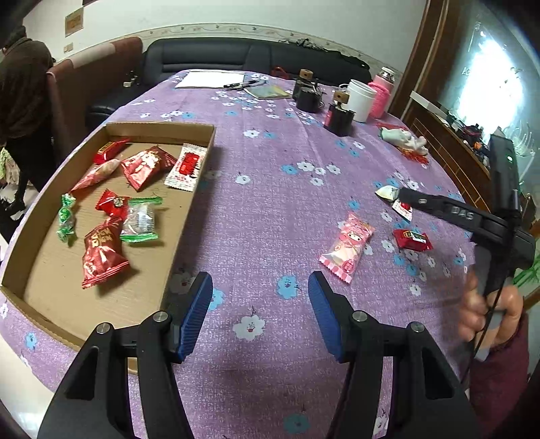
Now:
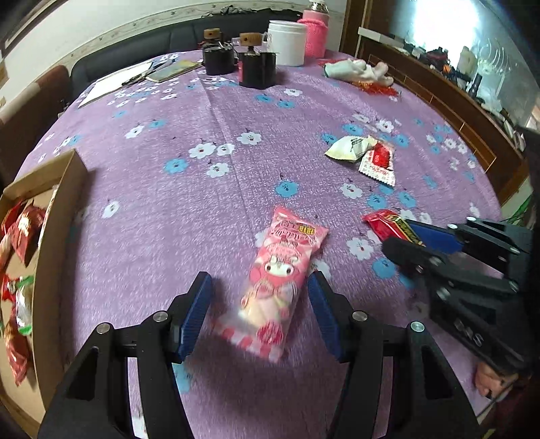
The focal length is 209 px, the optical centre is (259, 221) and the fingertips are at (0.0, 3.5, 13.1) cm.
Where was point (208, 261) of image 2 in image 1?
[313, 227]
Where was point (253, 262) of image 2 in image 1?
[340, 233]
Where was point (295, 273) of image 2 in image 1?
[361, 241]
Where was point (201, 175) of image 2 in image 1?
[307, 181]
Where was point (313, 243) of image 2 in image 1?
[368, 232]
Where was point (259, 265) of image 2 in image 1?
[344, 233]
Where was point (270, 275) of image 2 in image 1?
[351, 238]
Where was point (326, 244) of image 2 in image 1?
[372, 238]
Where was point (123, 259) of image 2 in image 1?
[256, 211]
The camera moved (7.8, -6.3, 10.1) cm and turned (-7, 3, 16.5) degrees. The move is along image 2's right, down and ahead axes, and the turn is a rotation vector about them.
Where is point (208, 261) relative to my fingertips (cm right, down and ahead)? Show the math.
Match in image 1: (313, 227)
Lens distortion: small
Corrected for the turn = (313, 227) rotated by (7, -3, -16.5) degrees = (298, 188)
Shift in x = 298 - 208 = 90 px
Pixels from centre = 298 - 259 = 39 px
Depth = (focal length * move right - pixels from centre * move ahead) / shift = (209 * 7.8 - 39 * 10.1) / 90 = (1630.2 - 393.9) / 90 = 1236.3 / 90 = 13.7 cm
Right of the camera ≈ -3.6 cm
Down from the camera ≈ 2.7 cm
From the fingertips = (right, down, depth) - fingertips = (-3.6, 2.7, 13.7) - (0.0, 3.5, 13.1) = (-3.6, -0.8, 0.6) cm
Between the fingers? maybe
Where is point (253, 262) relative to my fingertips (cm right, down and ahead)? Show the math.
Match in image 1: (340, 233)
Lens distortion: small
Corrected for the turn = (340, 233) rotated by (7, -3, -16.5) degrees = (325, 186)
Shift in y = 186 - 262 = -76 px
Pixels from centre = 186 - 221 = -35 px
Depth = (focal length * move down - pixels from centre * move ahead) / shift = (209 * (-6.3) - (-35) * 10.1) / (-76) = (-1316.7 - (-353.5)) / (-76) = -963.2 / (-76) = 12.7 cm
Right of the camera = (x - centre x) * depth / focal length = (253 - 259) * 12.7 / 209 = -0.4 cm
Down from the camera = (y - centre y) * depth / focal length = (262 - 221) * 12.7 / 209 = 2.5 cm
From the fingertips = (right, down, depth) - fingertips = (-0.4, 2.5, 12.7) - (0.0, 3.5, 13.1) = (-0.4, -1.0, -0.4) cm
Between the fingers? maybe
